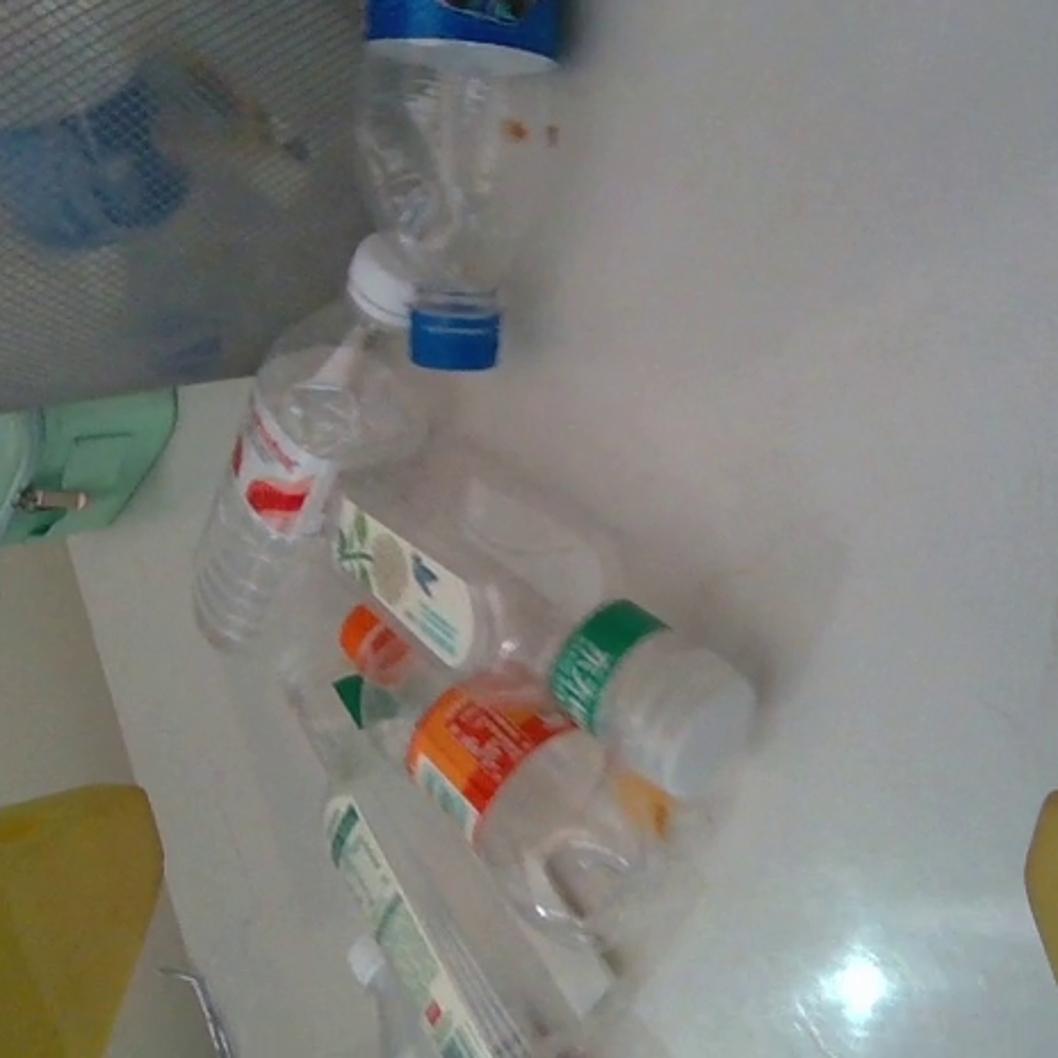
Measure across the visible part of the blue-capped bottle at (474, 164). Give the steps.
Actual size: about 5.6 cm
Edge pixels: (361, 160), (550, 168)
Apparent size = sqrt((550 - 361)^2 + (168 - 160)^2) = 189 px
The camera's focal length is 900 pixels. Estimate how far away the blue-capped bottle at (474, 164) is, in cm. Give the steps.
Depth = focal length * actual size / apparent size = 900 * 5.6 / 189 = 26.7 cm
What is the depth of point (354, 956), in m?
0.40
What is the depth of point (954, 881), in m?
0.23
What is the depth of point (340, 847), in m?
0.35
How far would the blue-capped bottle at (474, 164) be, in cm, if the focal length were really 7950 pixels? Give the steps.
Depth = focal length * actual size / apparent size = 7950 * 5.6 / 189 = 235.6 cm
